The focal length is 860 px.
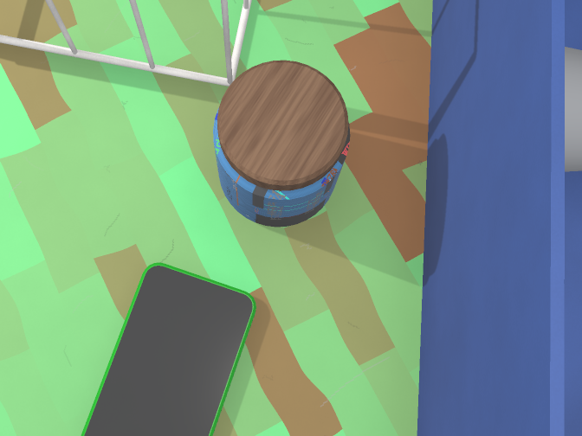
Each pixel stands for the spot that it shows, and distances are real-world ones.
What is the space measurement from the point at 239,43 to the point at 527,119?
0.245 metres

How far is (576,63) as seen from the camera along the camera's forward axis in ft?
1.473

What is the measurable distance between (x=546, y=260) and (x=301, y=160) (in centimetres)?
15.7

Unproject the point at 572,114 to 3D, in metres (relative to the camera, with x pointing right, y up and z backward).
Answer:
(0.145, 0.053, -0.442)

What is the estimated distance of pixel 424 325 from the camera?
0.483 m

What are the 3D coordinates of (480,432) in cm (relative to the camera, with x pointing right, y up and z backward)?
(7.7, -8.7, -34.9)

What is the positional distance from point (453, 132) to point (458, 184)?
35 mm

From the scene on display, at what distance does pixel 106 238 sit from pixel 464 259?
21.2cm

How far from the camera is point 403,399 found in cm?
48.5

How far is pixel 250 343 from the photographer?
48.8 cm

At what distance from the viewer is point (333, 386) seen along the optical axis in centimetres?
48.5

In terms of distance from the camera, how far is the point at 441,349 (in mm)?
435

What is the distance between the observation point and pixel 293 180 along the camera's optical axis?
411mm

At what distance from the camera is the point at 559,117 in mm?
290

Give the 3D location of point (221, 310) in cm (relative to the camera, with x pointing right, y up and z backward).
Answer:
(-3.9, -5.2, -48.3)

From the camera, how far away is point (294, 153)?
0.413 m

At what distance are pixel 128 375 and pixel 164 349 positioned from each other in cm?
2.4

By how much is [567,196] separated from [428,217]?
0.087 metres
